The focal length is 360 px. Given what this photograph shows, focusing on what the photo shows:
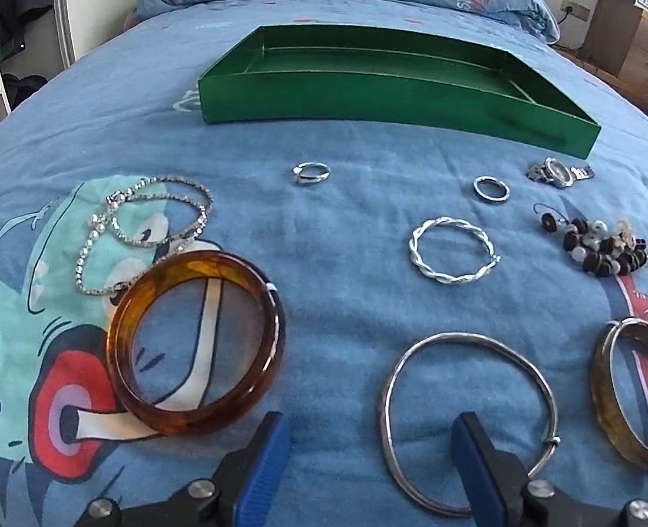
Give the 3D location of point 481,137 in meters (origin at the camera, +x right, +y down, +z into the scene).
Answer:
(0.107, -0.093, 0.230)

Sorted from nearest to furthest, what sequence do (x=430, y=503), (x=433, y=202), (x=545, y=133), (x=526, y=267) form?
(x=430, y=503), (x=526, y=267), (x=433, y=202), (x=545, y=133)

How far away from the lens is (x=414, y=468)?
0.100m

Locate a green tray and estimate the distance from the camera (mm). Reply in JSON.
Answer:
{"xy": [395, 97], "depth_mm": 220}

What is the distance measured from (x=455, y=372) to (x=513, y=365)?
0.025 m

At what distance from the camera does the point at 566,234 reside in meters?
0.160

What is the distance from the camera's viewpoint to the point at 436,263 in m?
0.154

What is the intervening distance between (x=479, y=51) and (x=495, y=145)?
0.783 ft

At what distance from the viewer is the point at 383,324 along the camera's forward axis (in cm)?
13.6

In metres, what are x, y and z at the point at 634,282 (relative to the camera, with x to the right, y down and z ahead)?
(0.171, 0.003, 0.147)

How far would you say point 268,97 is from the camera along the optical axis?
223 millimetres

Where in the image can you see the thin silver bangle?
(472, 339)

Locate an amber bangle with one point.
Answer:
(189,263)

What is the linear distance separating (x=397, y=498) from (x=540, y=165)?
216 millimetres

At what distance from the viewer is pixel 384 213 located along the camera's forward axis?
0.174 meters

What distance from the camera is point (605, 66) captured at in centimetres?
117.1

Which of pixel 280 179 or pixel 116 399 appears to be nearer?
pixel 116 399

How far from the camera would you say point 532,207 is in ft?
0.587

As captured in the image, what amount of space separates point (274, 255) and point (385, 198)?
0.064m

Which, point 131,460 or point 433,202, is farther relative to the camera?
point 433,202
